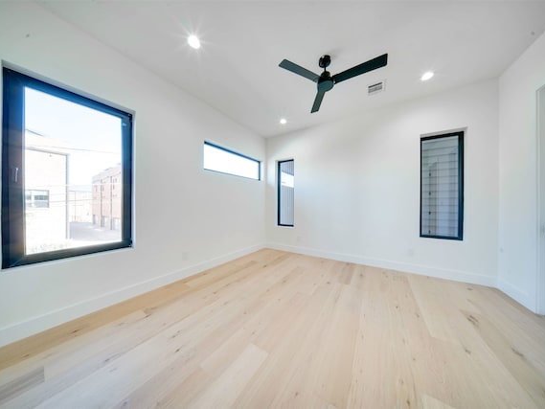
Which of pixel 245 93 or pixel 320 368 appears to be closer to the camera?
pixel 320 368

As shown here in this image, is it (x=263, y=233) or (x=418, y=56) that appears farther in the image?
(x=263, y=233)

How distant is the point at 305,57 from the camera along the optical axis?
2077mm

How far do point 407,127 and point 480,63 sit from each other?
0.94 metres

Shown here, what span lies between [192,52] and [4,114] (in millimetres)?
1703

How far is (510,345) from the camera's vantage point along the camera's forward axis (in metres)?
1.43

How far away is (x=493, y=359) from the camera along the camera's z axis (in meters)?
1.30

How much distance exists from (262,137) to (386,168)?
2743mm

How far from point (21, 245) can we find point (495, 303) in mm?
4803

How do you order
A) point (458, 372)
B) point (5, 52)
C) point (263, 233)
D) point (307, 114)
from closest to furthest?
point (458, 372) < point (5, 52) < point (307, 114) < point (263, 233)

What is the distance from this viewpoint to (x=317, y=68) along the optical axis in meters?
2.24

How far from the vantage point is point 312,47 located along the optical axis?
1936mm

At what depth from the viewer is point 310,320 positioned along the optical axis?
176 cm

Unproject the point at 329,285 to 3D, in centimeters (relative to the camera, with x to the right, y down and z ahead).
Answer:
(78, 112, 246)

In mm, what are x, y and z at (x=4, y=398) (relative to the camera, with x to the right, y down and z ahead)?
(-1552, 1128, 1062)

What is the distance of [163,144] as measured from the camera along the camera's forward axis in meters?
2.48

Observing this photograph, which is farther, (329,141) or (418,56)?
(329,141)

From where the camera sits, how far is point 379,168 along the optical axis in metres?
3.15

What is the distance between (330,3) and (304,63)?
0.65 m

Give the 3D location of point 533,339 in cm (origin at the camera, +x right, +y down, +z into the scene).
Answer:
(219, 113, 149)

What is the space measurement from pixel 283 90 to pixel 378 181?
2199mm

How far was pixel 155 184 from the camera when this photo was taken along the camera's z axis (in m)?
2.40

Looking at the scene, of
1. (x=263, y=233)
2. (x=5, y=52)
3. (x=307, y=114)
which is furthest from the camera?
(x=263, y=233)
